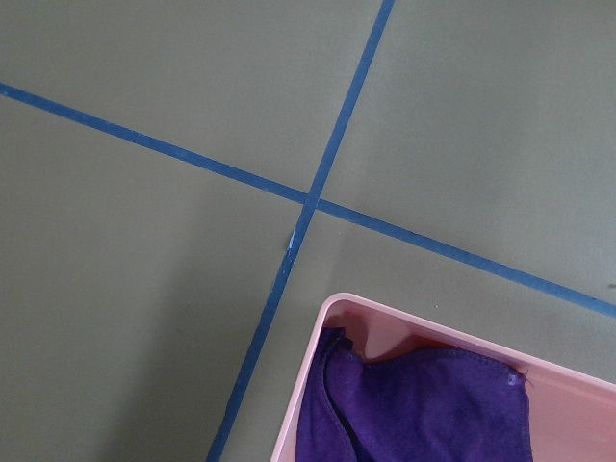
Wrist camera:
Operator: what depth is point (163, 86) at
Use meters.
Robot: It's roughly 0.396 m from the lens.
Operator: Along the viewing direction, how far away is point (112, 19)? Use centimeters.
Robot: I'd say 40.6 cm.
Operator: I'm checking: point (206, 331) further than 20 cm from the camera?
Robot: Yes.
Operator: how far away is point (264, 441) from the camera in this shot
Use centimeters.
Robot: The camera is 35.2 cm from point (264, 441).
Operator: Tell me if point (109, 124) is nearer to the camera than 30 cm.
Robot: No.
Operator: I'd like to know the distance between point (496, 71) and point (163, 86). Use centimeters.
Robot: It's about 30.0 cm.
